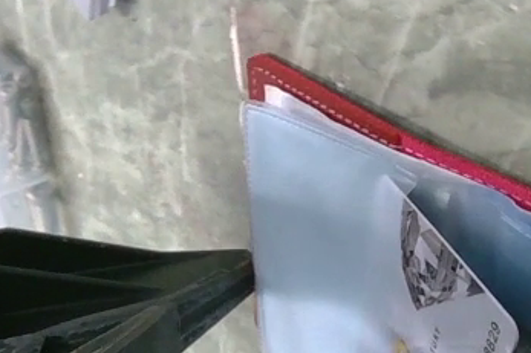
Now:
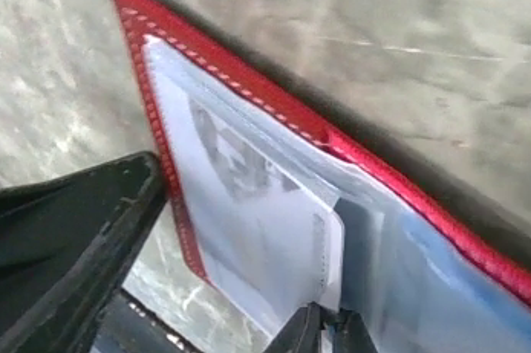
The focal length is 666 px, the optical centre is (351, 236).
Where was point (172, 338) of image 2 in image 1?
out of view
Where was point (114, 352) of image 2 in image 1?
out of view
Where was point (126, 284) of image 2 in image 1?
out of view
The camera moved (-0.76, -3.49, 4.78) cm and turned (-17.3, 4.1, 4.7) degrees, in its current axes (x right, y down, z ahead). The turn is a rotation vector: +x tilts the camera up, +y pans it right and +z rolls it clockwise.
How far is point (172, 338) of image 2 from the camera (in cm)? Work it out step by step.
In image 1: out of view, so can't triangulate
Depth ≈ 30.8 cm
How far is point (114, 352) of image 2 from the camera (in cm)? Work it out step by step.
In image 1: out of view, so can't triangulate
Depth ≈ 41.1 cm
